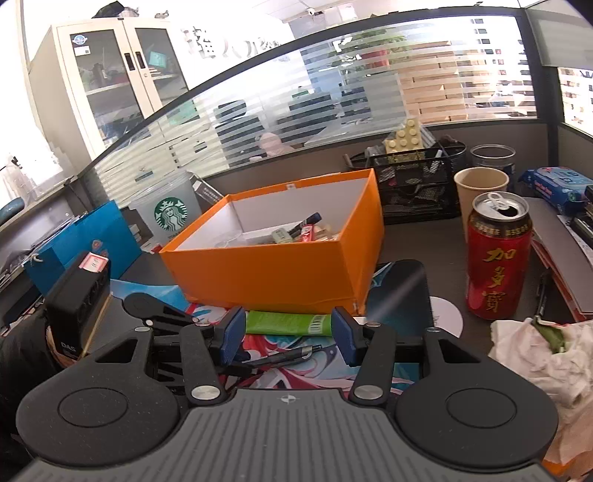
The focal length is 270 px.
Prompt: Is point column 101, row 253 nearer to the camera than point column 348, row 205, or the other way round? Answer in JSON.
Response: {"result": "point column 348, row 205"}

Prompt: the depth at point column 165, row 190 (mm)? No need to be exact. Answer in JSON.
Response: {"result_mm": 503}

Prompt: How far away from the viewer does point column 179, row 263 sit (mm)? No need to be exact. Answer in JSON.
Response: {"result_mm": 373}

